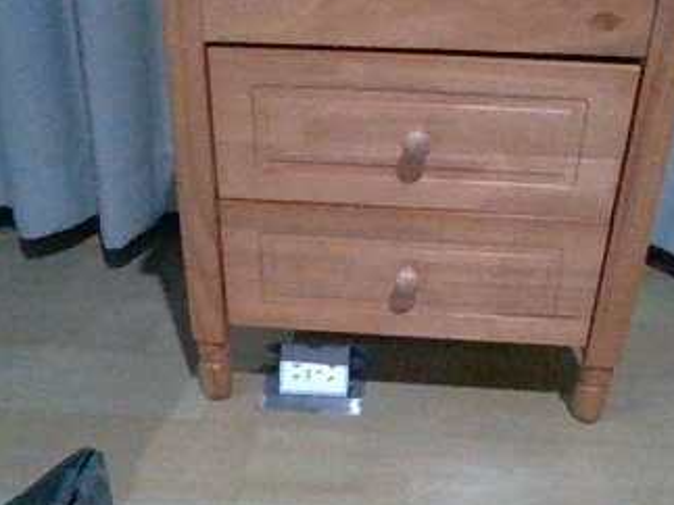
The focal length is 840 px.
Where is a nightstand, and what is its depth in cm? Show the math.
Pixel: (430, 90)
Endpoints: (174, 133), (664, 163)
Apparent span = √((664 - 174)² + (163 - 133)²) = 491 px
Physical span ≈ 42.9 cm
Distance from the camera = focal length · physical span / apparent span = 840 · 42.9 / 491 = 73.4 cm
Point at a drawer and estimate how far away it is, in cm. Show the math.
Pixel: (458, 132)
Endpoints: (214, 124), (625, 143)
Apparent span = √((625 - 214)² + (143 - 124)²) = 411 px
Physical span ≈ 35.9 cm
Distance from the camera = focal length · physical span / apparent span = 840 · 35.9 / 411 = 73.4 cm
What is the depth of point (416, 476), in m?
0.854
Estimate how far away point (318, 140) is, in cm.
73.6
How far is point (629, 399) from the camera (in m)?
0.967
